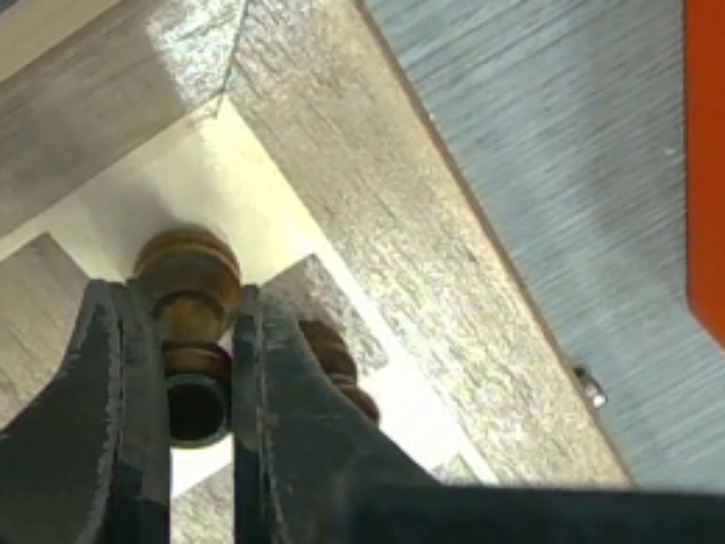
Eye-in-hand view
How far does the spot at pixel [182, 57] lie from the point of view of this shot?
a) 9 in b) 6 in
b
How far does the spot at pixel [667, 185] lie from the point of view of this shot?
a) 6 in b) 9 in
b
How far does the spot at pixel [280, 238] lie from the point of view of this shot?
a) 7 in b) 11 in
a
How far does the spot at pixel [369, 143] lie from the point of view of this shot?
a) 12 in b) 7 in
b
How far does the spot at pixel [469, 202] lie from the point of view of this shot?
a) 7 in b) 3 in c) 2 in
a
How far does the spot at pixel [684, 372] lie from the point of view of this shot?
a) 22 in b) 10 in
b
